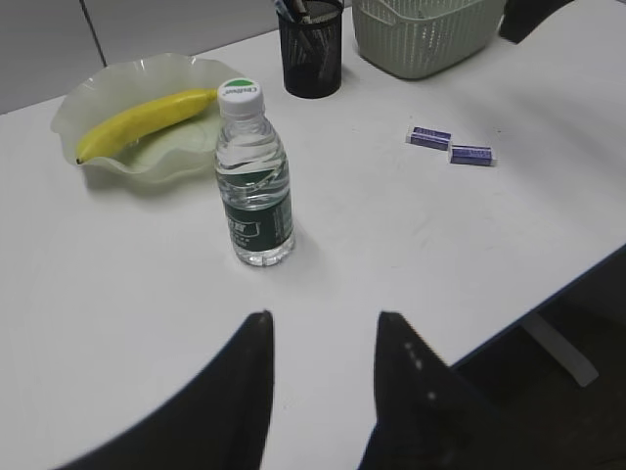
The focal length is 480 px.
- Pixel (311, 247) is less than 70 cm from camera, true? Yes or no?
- yes
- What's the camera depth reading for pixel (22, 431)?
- 34.5 cm
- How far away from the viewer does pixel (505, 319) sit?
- 39.7 cm
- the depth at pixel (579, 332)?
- 114.2 cm
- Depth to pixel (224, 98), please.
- 32.9 cm
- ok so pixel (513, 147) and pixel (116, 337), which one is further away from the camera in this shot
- pixel (513, 147)
